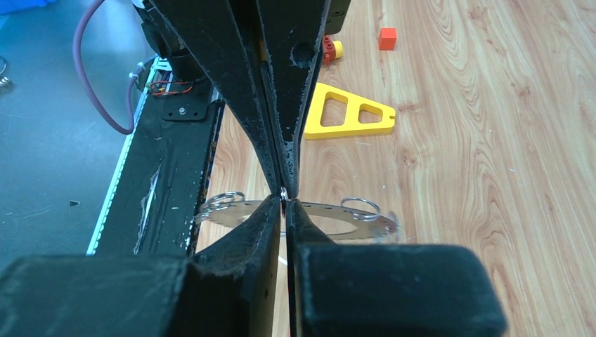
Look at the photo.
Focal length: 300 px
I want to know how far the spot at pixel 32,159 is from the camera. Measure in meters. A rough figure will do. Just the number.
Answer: 0.44
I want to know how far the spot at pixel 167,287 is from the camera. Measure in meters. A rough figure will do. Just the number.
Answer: 0.03
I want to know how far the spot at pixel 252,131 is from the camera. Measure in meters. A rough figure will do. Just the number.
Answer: 0.12
